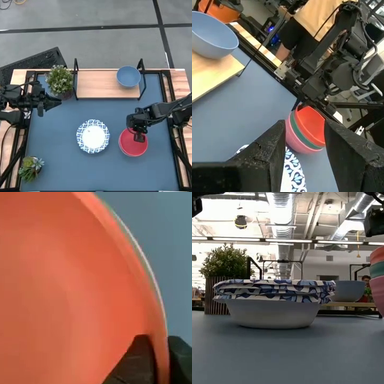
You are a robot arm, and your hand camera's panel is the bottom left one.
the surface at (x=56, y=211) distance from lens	109 mm
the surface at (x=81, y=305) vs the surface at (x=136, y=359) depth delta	39 mm
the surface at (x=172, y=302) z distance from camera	166 mm
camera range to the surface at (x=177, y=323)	166 mm
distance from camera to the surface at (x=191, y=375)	72 mm
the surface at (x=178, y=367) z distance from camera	77 mm
